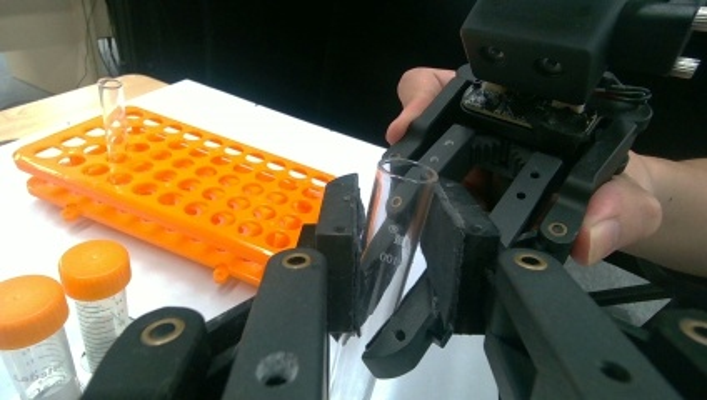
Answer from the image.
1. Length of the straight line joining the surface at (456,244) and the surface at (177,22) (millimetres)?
Close to 1498 millimetres.
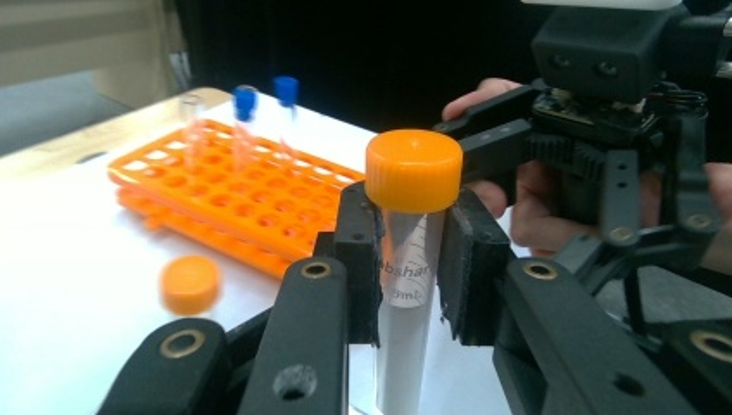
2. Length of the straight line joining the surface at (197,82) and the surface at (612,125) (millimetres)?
Close to 1467 millimetres.
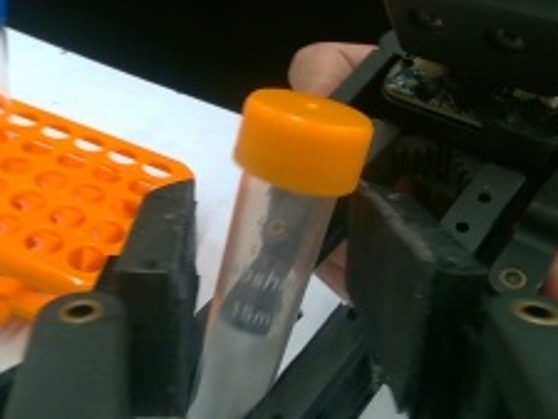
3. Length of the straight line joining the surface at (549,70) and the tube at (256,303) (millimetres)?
Close to 79 millimetres.
